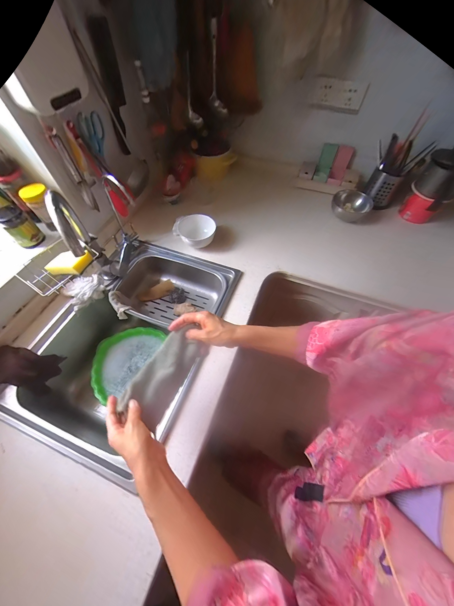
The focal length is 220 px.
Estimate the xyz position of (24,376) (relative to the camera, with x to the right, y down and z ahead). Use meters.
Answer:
(-0.521, 0.189, 0.573)

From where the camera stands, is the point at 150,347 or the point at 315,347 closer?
the point at 315,347

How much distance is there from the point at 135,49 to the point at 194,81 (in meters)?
0.22

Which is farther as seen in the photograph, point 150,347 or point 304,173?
point 304,173

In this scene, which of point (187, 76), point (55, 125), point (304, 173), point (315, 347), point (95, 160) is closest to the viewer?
point (315, 347)

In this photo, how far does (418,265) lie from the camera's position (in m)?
1.07

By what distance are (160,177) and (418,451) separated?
42.19 inches

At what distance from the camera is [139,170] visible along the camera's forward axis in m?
0.77

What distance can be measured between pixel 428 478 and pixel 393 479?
0.108 ft

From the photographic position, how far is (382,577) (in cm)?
18.2

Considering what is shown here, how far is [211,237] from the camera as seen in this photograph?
0.79m

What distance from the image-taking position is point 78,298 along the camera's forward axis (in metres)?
0.67

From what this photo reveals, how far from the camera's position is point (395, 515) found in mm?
197

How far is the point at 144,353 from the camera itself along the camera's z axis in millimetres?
768

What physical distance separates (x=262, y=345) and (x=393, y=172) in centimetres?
91.1

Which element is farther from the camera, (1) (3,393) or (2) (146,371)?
(1) (3,393)

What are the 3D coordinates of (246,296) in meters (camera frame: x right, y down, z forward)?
(0.060, -0.021, 0.698)

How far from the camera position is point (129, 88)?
0.69 metres

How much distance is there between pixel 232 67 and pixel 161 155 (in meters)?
0.58

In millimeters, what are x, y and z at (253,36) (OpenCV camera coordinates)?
(98, -968, 807)

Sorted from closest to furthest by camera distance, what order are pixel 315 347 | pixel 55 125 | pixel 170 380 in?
pixel 315 347, pixel 170 380, pixel 55 125

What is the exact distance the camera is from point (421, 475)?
0.616ft

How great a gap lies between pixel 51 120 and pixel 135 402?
67.7cm
